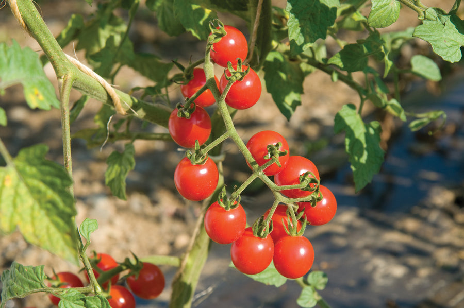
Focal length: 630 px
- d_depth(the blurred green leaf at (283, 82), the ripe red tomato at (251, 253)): 72 millimeters
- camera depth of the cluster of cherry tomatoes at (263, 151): 355 millimeters
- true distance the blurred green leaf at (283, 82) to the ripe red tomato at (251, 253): 130 millimeters
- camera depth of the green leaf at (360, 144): 426 millimeters
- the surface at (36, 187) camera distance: 299 millimeters
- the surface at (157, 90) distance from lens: 423 millimeters
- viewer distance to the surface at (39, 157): 300 millimeters
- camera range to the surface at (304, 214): 375 millimeters
